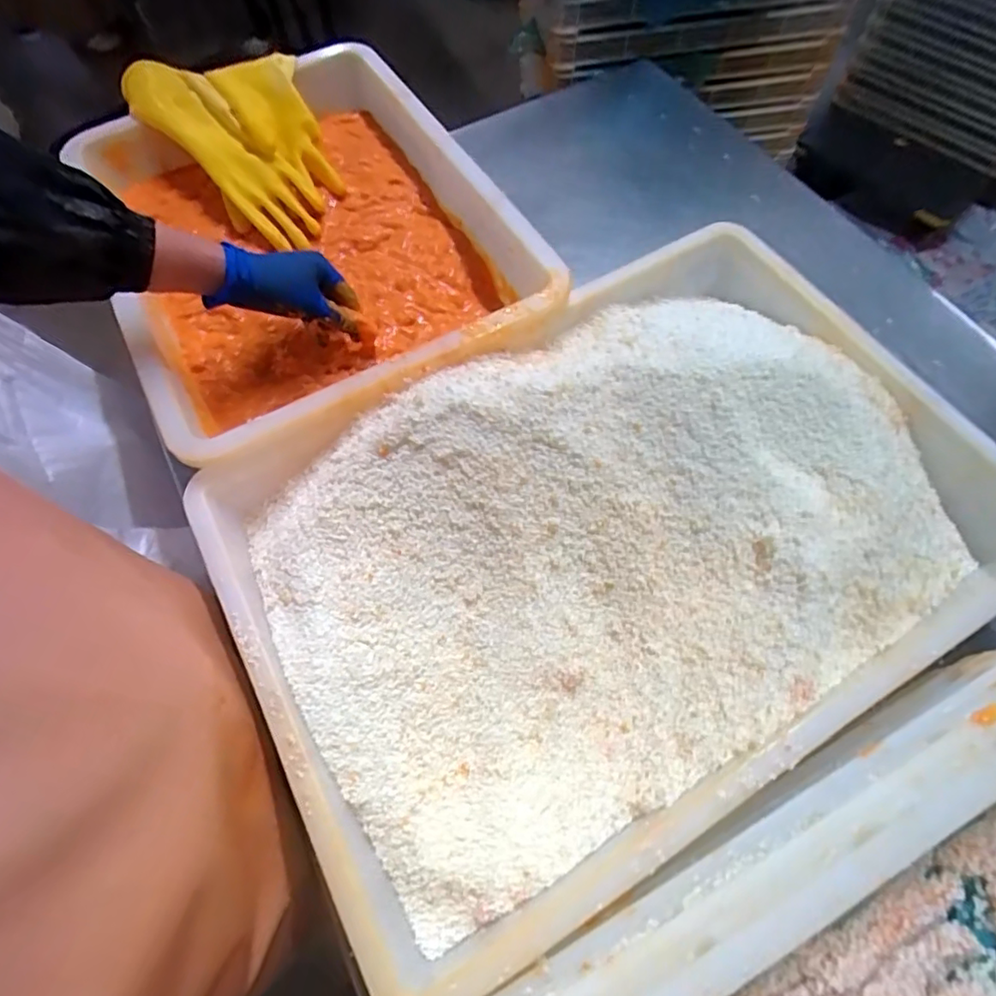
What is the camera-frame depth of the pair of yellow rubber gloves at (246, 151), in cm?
66.2
